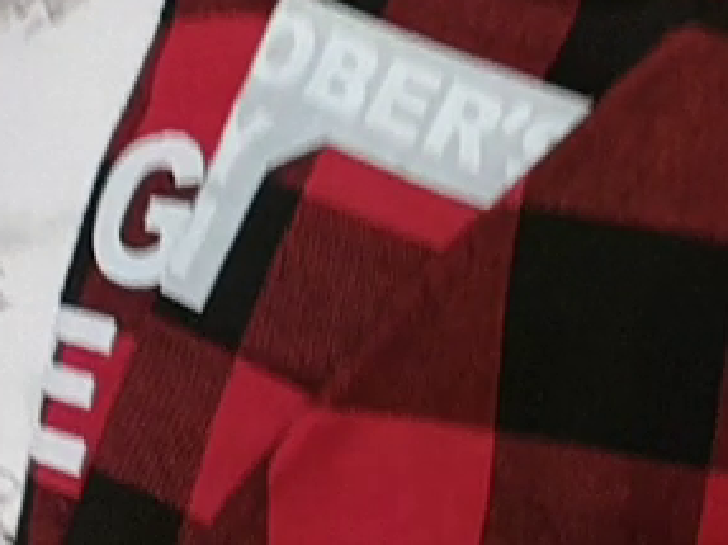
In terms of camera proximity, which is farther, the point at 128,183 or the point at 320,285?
the point at 128,183

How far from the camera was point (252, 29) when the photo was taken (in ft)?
0.629

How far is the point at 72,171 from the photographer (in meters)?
0.222

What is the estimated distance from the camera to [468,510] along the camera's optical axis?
0.150 meters

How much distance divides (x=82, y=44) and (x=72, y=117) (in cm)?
2.2

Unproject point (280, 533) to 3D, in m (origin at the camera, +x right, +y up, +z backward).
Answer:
(-0.017, -0.049, -0.161)

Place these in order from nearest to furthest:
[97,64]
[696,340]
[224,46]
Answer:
1. [696,340]
2. [224,46]
3. [97,64]

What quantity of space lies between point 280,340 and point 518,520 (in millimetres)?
60

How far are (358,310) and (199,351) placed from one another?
0.037m

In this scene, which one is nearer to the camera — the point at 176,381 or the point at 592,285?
the point at 592,285

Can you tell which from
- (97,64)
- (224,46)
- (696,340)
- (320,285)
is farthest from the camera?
(97,64)

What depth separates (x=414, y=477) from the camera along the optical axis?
6.05 inches

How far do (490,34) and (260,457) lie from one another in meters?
0.096

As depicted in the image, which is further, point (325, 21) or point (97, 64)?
point (97, 64)

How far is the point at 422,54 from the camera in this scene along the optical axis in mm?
176

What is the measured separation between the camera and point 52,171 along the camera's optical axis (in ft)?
0.737

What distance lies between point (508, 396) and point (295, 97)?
3.11 inches

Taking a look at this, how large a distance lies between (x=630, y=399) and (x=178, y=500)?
9.5 cm

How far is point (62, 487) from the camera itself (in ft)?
0.621

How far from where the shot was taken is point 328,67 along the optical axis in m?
0.183

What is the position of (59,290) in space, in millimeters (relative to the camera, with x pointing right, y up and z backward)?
(-78, -4, -215)

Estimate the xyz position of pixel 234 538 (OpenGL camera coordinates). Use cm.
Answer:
(-2.6, -5.2, -16.6)

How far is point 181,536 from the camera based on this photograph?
0.578 ft
